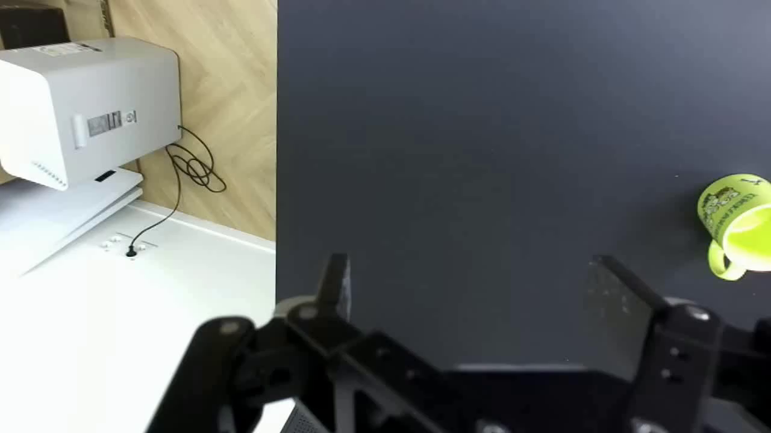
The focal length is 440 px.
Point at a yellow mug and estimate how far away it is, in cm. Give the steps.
Location: (731, 219)
Edges: (733, 174), (733, 280)
Size in the image = 280 - 174 = 106 px
True size ≈ 13.5 cm
Distance = focal length * true size / size in the image = 440 * 13.5 / 106 = 56.0 cm
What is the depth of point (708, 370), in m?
0.09
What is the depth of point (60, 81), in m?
1.22
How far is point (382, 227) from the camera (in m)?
0.75
